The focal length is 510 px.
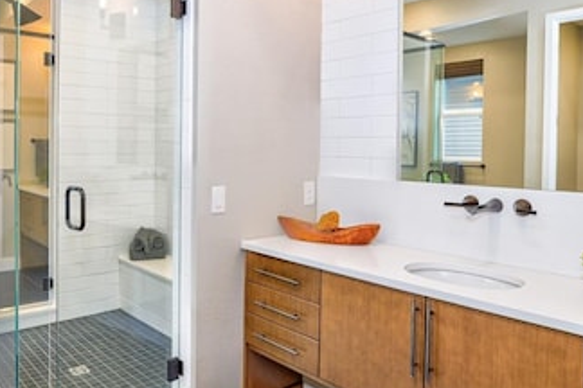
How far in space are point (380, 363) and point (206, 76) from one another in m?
1.36

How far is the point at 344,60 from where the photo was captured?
2.65 metres

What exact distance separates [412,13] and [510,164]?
818 millimetres

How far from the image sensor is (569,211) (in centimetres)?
202

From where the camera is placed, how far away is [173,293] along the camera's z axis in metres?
2.38

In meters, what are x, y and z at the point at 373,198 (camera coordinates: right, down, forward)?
(0.38, 0.01, 2.58)

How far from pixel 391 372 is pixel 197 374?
863 millimetres

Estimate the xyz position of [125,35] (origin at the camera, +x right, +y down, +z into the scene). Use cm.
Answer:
(-77, -74, 221)

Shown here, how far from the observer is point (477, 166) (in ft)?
7.49

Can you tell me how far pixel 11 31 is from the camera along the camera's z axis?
77.0 inches

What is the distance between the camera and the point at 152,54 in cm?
227

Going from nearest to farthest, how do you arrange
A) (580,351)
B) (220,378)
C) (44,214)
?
(580,351) < (44,214) < (220,378)

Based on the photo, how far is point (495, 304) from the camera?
5.47 ft

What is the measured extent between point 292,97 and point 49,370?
171 centimetres

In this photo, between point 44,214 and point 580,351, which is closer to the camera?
point 580,351

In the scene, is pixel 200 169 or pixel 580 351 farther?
pixel 200 169

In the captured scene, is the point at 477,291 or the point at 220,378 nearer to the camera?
the point at 477,291

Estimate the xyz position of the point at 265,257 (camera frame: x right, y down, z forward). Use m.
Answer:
(-0.13, 0.29, 2.37)

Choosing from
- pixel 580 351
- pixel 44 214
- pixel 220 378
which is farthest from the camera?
pixel 220 378

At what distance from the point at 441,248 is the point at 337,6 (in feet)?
4.33

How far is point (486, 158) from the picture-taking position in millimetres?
2259

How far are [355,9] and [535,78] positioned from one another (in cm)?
91

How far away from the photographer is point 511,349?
65.5 inches
